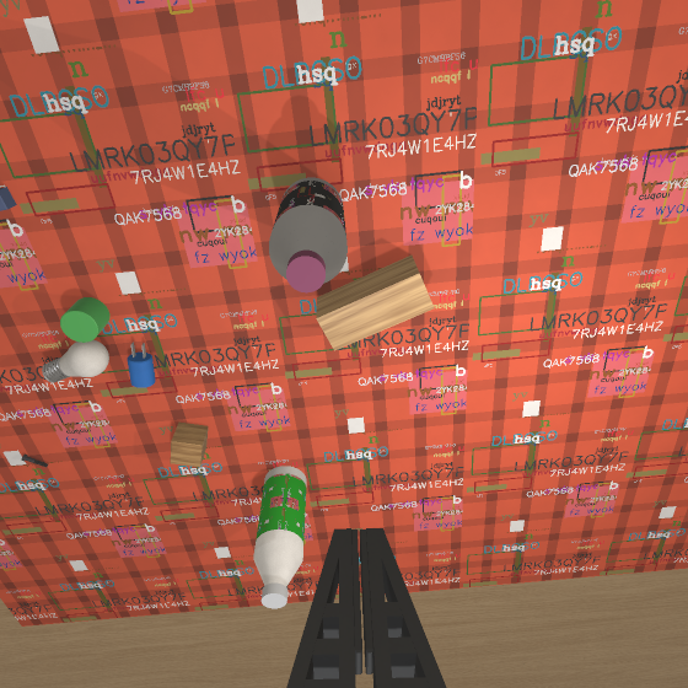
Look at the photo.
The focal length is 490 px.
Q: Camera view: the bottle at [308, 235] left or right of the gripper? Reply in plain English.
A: From what I can see, left.
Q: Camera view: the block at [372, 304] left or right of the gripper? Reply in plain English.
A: From what I can see, right.
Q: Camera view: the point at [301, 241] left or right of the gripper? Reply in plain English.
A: From what I can see, left.
